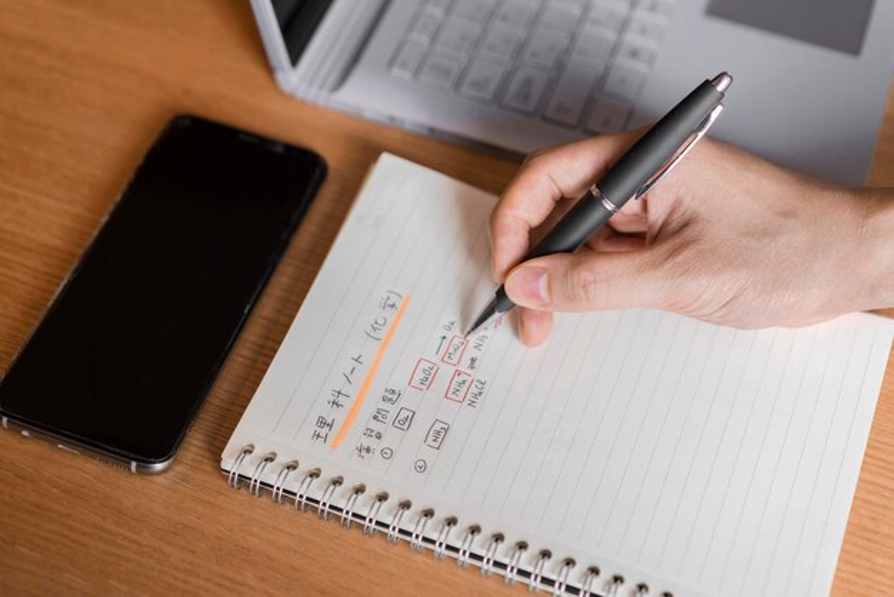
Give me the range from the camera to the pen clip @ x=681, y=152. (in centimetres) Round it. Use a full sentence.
The camera is separated from the pen clip @ x=681, y=152 by 49 cm.
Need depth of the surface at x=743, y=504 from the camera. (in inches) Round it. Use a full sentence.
Measured from the camera, the surface at x=743, y=504 is 19 in away.
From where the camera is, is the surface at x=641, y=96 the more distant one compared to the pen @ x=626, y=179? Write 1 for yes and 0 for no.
1
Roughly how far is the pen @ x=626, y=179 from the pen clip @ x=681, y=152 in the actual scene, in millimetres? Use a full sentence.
The segment joining the pen @ x=626, y=179 and the pen clip @ x=681, y=152 has a length of 21 mm.
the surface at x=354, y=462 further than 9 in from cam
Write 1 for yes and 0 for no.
1
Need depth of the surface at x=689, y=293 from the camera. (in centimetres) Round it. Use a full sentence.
Seen from the camera, the surface at x=689, y=293 lies at a depth of 50 cm.
